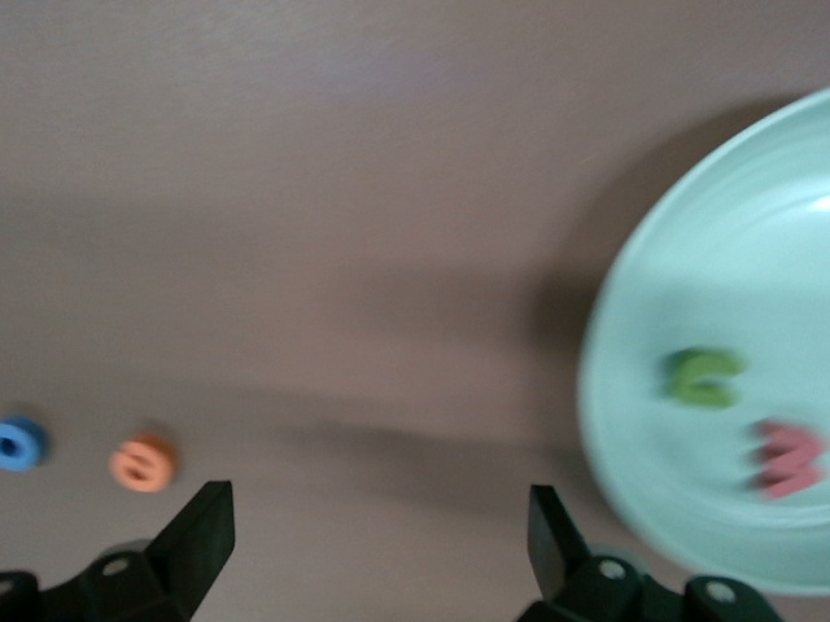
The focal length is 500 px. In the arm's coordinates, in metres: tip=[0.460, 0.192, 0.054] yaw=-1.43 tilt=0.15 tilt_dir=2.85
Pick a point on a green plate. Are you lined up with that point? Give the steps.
Green plate: pixel (649, 299)
Going straight down, the gripper lands at: (401, 411)
Gap right in the image: about 0.099 m
Gap up in the image: about 0.054 m
Image right, in the arm's axes = (cos(yaw), sin(yaw)) = (cos(-1.43), sin(-1.43)) = (0.140, -0.990)
Image up, in the arm's axes = (-sin(yaw), cos(yaw)) = (0.990, 0.140)
Move = gap right * image right + gap up * image up = 0.099 * (0.140, -0.990) + 0.054 * (0.990, 0.140) = (0.067, -0.090) m
Target = tip + move = (0.460, 0.192) + (0.067, -0.090) = (0.527, 0.102) m
Length of the move = sqrt(0.067^2 + (-0.090)^2) = 0.112 m
Lined up (within 0.02 m)? 0.112 >= 0.02, so no
